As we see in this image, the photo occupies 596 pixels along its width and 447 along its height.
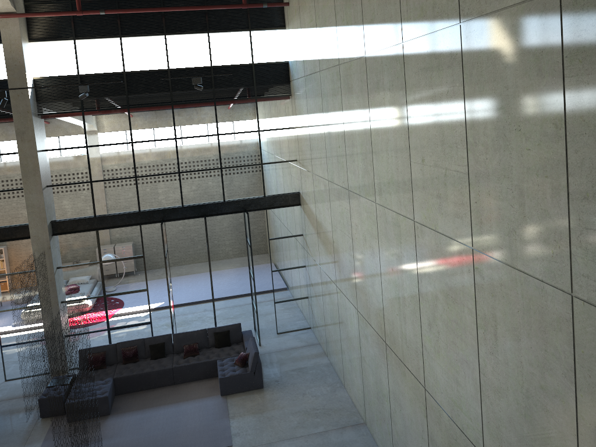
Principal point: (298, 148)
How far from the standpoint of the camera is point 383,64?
280 inches

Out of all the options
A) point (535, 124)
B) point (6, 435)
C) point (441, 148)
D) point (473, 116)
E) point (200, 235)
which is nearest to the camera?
point (535, 124)

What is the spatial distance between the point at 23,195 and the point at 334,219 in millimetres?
7700

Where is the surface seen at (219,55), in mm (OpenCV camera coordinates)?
(-2028, -2432, 13228)

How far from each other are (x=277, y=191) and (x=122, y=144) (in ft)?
13.7

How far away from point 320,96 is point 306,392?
6.38m

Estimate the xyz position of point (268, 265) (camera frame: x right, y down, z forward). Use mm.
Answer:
(-1169, 4556, 19921)

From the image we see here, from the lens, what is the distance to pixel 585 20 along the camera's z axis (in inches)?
138

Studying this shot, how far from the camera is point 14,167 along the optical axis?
12395 millimetres

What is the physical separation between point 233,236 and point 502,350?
17389 mm

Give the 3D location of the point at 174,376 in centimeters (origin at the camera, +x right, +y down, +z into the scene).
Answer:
(-284, 524, 1178)

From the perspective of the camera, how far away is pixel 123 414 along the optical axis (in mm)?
10789

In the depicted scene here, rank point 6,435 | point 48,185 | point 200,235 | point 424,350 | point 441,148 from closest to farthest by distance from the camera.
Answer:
point 441,148
point 424,350
point 6,435
point 48,185
point 200,235

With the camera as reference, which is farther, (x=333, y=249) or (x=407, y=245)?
(x=333, y=249)

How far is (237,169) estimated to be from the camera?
13511 mm

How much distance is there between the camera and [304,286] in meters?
14.1

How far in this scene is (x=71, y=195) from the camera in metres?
12.7

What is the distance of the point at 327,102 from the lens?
1017 cm

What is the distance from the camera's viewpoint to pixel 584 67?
11.6 feet

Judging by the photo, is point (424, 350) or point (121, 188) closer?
point (424, 350)

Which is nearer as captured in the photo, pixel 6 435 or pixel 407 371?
pixel 407 371

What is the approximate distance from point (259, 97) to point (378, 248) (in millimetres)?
6573

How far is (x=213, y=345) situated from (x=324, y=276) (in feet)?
11.0
